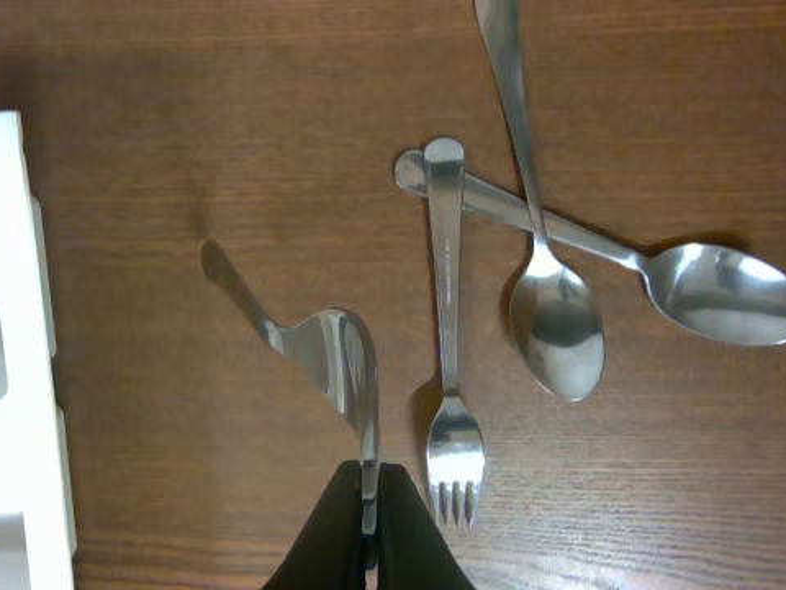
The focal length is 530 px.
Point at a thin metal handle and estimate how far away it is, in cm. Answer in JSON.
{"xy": [444, 153], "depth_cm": 24.8}
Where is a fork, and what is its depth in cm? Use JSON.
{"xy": [456, 436], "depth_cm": 24.6}
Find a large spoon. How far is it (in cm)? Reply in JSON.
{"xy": [554, 312], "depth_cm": 23.9}
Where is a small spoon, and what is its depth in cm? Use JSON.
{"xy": [316, 336], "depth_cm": 25.9}
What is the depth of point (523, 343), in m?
0.242
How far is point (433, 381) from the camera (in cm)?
25.9
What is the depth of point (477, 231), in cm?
25.1
